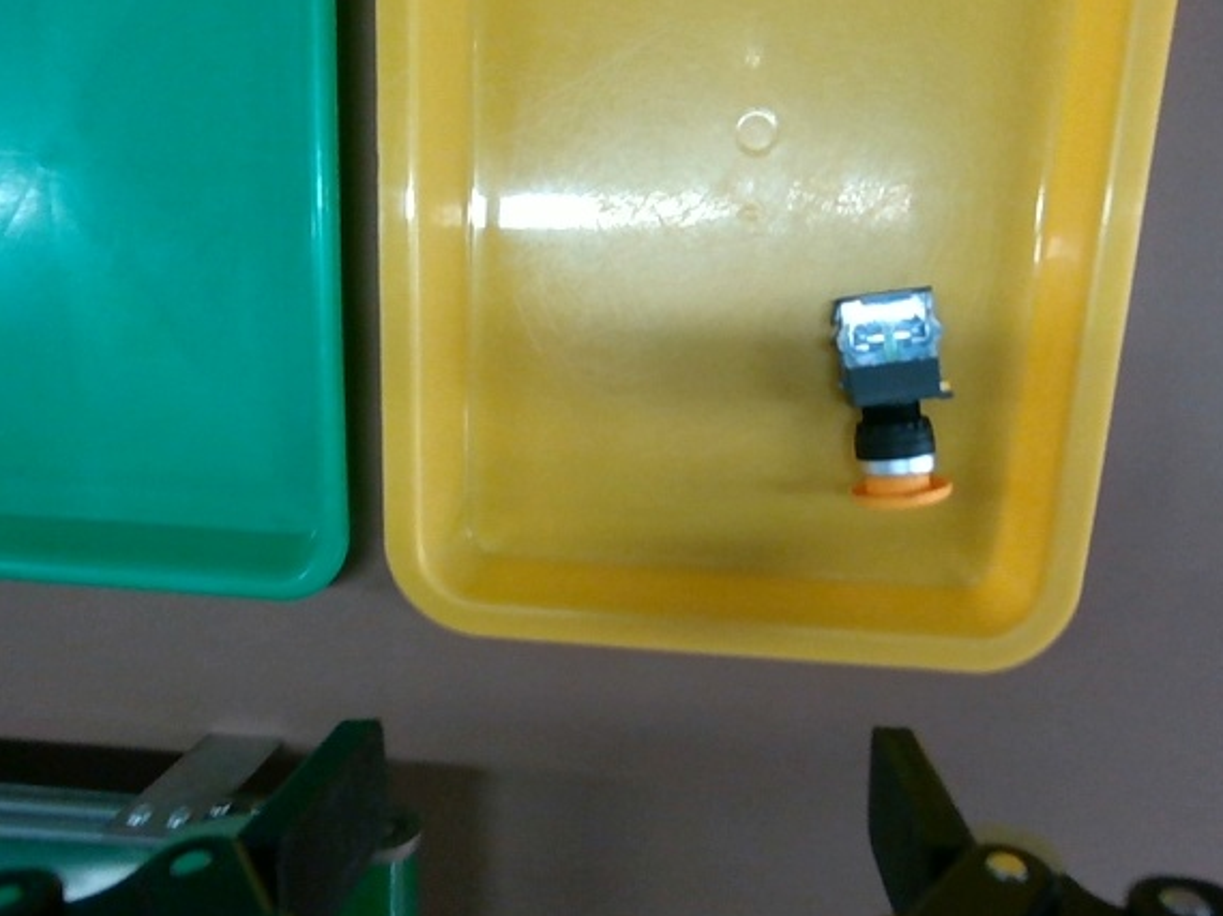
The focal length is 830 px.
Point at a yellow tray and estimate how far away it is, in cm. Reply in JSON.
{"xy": [642, 249], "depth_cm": 31.8}
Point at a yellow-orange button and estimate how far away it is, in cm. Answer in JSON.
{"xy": [893, 400], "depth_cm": 29.6}
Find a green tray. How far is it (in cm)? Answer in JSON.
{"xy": [172, 249], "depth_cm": 32.8}
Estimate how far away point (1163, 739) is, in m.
0.35
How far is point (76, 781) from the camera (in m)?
0.38
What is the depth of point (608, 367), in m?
0.33
